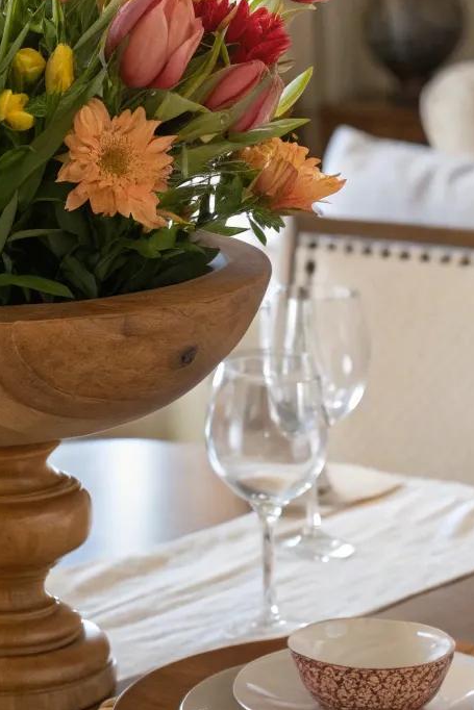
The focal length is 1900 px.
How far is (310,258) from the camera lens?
2323 millimetres

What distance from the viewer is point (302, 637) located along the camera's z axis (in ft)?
4.06

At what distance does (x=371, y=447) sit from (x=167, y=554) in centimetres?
59

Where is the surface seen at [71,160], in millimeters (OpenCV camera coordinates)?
(-106, -125, 1216)

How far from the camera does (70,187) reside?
1281mm

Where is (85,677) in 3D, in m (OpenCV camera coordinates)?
(-0.11, 0.23, 1.36)

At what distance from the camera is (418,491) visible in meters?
1.89

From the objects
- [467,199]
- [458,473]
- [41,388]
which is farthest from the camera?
[467,199]

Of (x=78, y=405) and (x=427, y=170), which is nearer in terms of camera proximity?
(x=78, y=405)

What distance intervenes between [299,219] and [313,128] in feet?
14.4

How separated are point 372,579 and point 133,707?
412 millimetres

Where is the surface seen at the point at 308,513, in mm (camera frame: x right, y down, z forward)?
(66, 146, 1776)

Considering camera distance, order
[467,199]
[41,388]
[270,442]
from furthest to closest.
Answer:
1. [467,199]
2. [270,442]
3. [41,388]

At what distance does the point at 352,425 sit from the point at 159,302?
1.02m

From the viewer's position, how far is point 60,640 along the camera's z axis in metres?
1.37

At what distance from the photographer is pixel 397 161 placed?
3.48 metres

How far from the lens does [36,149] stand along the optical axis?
123 cm

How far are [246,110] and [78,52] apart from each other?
135 millimetres

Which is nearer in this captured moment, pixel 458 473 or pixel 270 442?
pixel 270 442

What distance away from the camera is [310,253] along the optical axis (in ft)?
7.63

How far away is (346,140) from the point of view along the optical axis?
364 centimetres

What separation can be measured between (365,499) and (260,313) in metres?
0.39

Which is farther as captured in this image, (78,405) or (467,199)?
(467,199)
